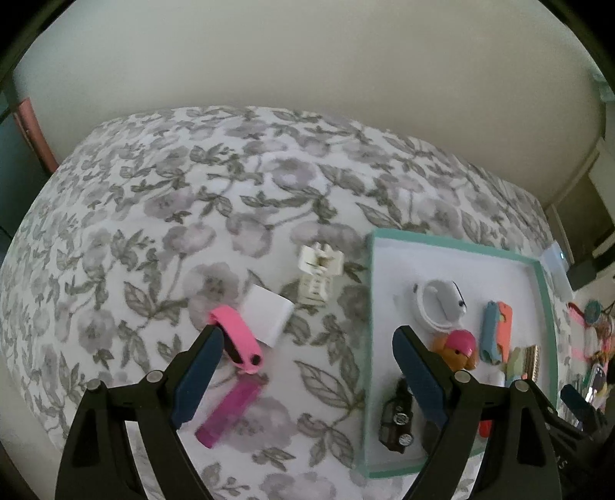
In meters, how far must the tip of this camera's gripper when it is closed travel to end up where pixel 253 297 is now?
0.079

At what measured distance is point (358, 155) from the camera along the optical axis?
1.086ft

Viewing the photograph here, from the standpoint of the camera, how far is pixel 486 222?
29.0 centimetres

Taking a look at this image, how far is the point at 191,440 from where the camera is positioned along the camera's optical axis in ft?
0.503

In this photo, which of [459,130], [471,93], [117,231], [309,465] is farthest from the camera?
[459,130]

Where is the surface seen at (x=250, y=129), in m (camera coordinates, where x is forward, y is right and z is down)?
(0.358, -0.098, -0.238)

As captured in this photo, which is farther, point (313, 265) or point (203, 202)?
point (203, 202)

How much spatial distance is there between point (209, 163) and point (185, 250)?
0.506 ft

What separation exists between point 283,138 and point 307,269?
26.0cm

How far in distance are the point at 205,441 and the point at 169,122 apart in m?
0.560

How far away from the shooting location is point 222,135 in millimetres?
348

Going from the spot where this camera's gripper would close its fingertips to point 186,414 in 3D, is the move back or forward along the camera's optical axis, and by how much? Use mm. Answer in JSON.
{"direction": "back", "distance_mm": 68}

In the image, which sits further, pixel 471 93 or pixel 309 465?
pixel 471 93

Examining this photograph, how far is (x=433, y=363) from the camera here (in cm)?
7.6

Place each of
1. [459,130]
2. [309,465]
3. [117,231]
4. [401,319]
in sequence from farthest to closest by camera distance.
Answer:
[459,130] → [117,231] → [401,319] → [309,465]

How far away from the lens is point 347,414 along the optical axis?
17.7 centimetres

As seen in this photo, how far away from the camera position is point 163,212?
0.866ft

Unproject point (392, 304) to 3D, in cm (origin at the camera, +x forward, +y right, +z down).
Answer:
(22.3, 8.6, 4.0)

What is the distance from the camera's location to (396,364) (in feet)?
0.644

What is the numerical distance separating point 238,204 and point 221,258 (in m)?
0.076

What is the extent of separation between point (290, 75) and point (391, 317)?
1.504 ft

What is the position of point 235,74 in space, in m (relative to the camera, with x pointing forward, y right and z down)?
(0.361, -0.149, -0.399)

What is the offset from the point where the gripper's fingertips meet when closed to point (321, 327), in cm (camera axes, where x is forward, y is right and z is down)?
(8.4, 1.4, 2.4)

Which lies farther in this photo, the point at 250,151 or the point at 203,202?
the point at 250,151

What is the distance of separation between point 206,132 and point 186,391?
1.408 feet

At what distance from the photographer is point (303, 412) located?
178mm

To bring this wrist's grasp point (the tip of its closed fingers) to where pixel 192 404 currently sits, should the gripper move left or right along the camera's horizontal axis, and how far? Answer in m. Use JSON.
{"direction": "left", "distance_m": 0.042}
